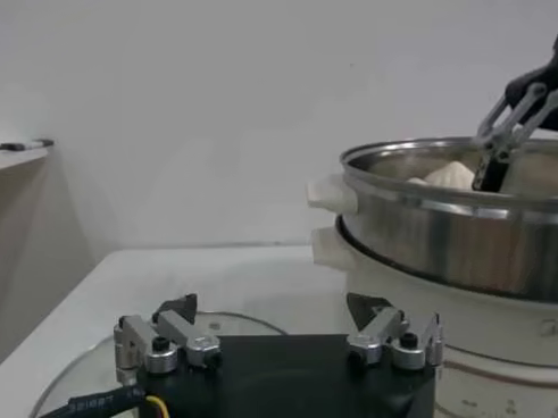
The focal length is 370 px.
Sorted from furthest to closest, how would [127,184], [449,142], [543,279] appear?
[127,184] → [449,142] → [543,279]

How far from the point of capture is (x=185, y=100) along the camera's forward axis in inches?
25.49

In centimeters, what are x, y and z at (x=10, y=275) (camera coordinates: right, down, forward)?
(-56.3, 13.9, 73.9)

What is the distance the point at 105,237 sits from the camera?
72.1 centimetres

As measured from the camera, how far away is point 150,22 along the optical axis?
60.9 centimetres

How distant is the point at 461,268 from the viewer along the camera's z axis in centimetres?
27.4

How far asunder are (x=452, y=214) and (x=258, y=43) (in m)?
0.477

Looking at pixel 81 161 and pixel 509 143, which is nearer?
pixel 509 143

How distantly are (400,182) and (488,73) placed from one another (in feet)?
1.573

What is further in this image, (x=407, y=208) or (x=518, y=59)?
(x=518, y=59)

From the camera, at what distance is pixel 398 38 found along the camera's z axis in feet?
2.040

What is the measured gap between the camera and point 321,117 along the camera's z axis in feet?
2.165

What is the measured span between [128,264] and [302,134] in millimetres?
392

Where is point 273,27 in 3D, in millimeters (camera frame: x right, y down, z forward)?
(-10, -297, 615)

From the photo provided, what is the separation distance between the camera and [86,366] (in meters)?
0.407

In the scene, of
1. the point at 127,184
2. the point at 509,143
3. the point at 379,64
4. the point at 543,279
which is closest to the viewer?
the point at 543,279

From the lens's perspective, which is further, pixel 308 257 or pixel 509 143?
pixel 308 257

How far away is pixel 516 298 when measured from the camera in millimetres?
260

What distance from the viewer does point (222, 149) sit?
0.674m

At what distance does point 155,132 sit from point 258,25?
0.837 feet

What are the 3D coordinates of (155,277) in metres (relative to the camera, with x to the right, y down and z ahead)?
(-0.208, 0.115, 0.610)

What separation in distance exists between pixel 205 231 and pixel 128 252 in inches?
6.05

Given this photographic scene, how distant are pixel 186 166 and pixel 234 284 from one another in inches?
9.54
